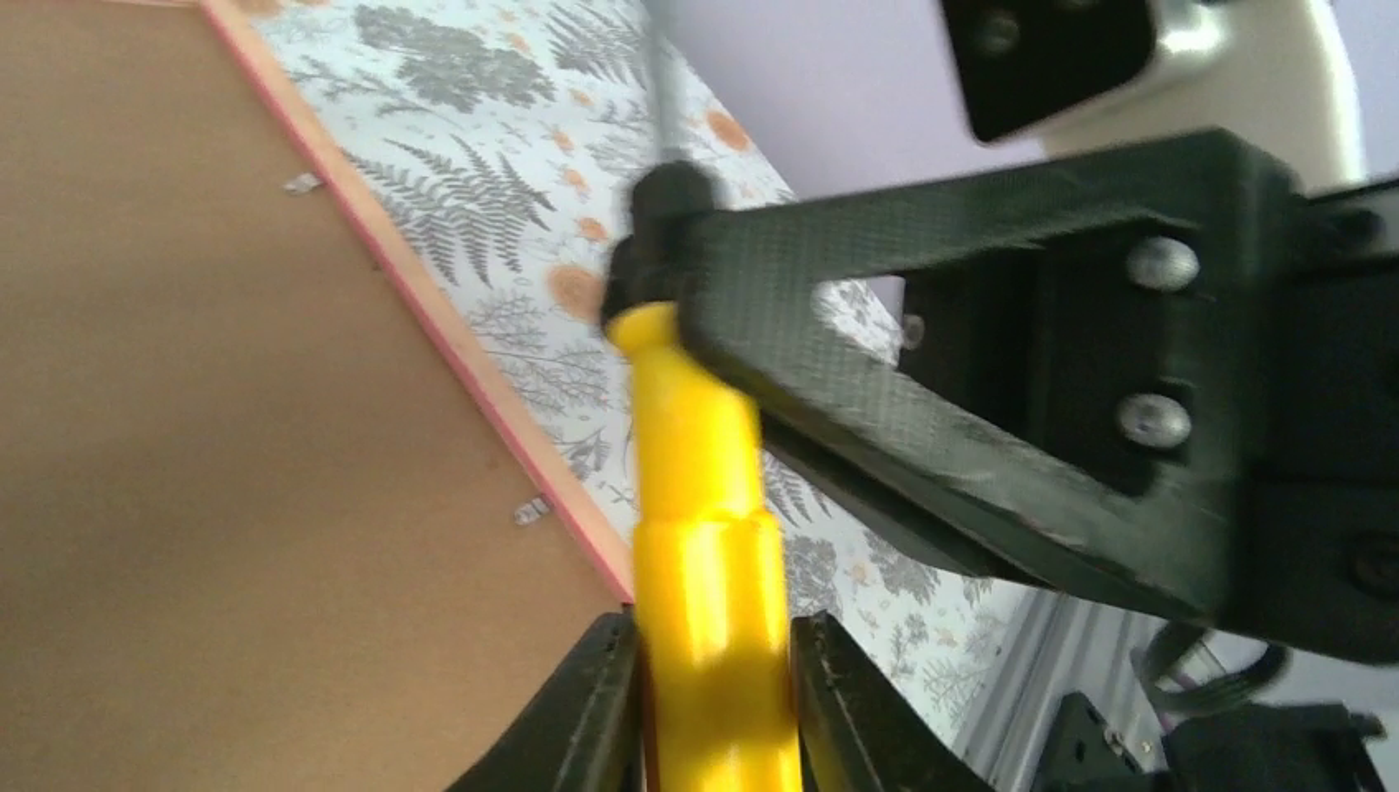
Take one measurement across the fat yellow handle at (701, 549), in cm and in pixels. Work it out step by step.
Actual span ~ 1.7 cm
Edges: (633, 556), (781, 542)
Span in the image = sqrt((781 - 633)**2 + (556 - 542)**2) = 149 px
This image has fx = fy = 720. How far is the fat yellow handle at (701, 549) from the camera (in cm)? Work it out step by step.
Depth = focal length * actual span / span in the image = 720 * 1.7 / 149 = 8.2 cm
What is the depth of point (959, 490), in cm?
8.4
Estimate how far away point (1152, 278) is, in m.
0.093
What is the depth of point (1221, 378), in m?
0.090
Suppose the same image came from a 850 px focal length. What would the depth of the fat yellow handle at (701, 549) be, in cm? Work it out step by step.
Depth = focal length * actual span / span in the image = 850 * 1.7 / 149 = 9.7 cm
